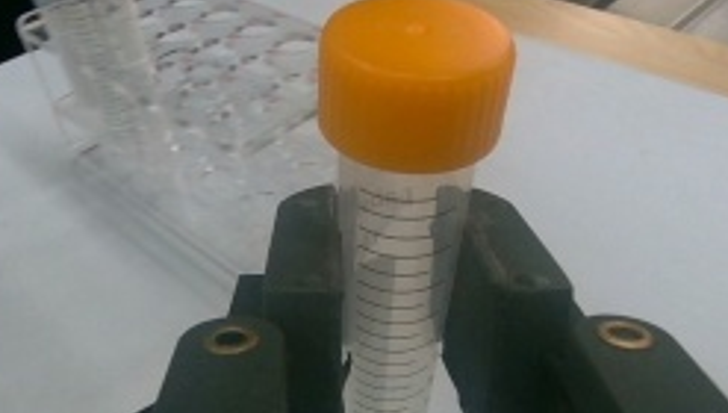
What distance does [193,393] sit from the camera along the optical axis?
6.1 cm

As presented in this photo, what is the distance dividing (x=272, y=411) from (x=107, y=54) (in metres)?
0.230

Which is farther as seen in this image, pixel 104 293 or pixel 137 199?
pixel 137 199

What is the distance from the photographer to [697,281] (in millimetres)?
247

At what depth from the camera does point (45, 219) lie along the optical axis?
0.291 metres

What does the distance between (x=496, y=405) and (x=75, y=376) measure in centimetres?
19.3

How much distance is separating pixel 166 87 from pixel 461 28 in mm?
195

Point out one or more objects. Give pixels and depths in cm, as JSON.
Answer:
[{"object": "orange-capped tube", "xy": [399, 293], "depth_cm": 7.5}]

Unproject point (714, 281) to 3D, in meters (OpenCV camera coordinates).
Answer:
(0.134, 0.029, 0.246)

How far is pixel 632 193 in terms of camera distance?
0.288m

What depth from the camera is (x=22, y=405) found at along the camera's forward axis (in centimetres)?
21.5

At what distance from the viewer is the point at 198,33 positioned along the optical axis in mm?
269

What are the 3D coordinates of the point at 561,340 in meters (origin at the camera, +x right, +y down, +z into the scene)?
(0.023, 0.016, 0.076)

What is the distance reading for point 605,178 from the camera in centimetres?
29.6

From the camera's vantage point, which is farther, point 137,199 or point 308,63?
point 137,199

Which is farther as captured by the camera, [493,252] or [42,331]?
[42,331]

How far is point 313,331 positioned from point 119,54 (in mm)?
214

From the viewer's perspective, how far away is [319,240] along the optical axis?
0.080m
